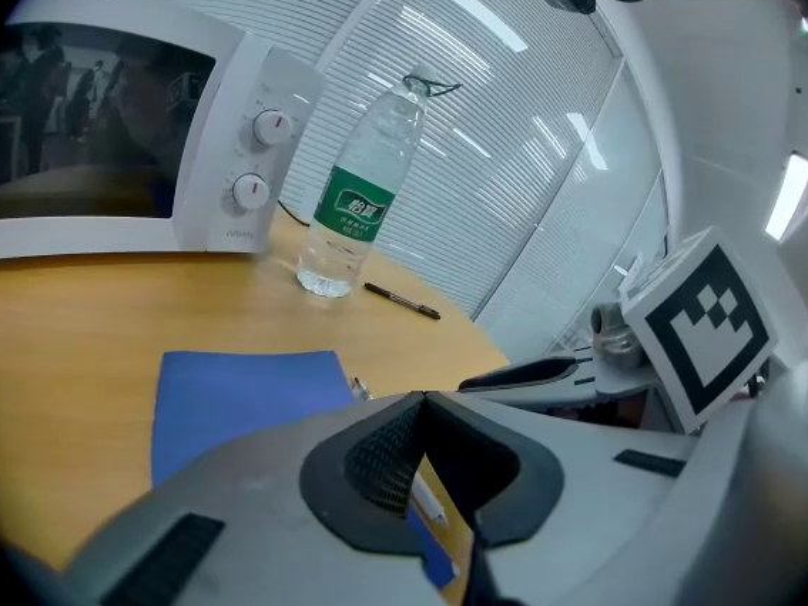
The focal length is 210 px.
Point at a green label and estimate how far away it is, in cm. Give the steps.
Location: (352, 206)
Edges: (339, 233), (364, 180)
Size in the image = sqrt((364 - 339)^2 + (233 - 180)^2) = 59 px
True size: about 6.8 cm
Depth = focal length * true size / size in the image = 210 * 6.8 / 59 = 24.2 cm
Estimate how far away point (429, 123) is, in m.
0.628
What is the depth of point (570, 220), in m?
1.030
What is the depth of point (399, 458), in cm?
7.5
